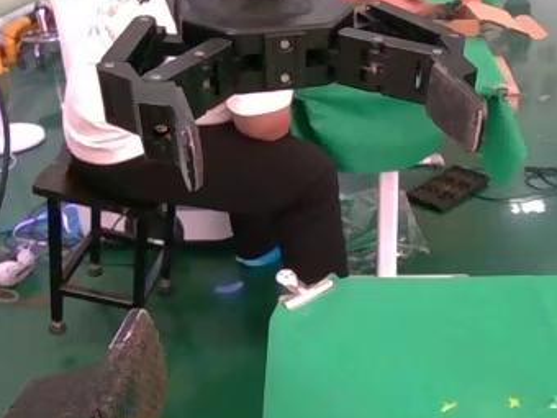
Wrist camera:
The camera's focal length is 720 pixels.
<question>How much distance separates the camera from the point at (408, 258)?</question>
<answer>Approx. 92 in</answer>
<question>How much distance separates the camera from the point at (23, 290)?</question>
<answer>Approx. 88 in</answer>
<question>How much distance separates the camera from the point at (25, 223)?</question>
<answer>Approx. 100 in</answer>
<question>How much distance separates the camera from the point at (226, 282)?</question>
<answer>Approx. 89 in</answer>
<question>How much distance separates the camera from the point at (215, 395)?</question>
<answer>Approx. 71 in</answer>
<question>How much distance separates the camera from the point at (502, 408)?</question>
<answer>Approx. 27 in</answer>
